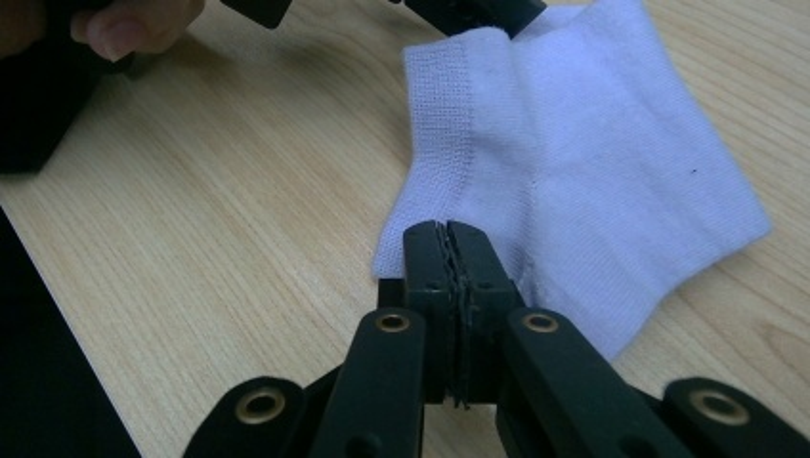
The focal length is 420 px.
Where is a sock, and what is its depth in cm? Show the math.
Pixel: (572, 157)
Edge pixels: (450, 39), (628, 341)
Size in pixels = sqrt((628 - 450)**2 + (341 - 39)**2) = 351 px
Physical size ~ 8.7 cm
Depth = focal length * physical size / size in pixels = 420 * 8.7 / 351 = 10.4 cm
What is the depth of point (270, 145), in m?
0.137
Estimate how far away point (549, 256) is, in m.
0.087
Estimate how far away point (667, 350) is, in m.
0.102
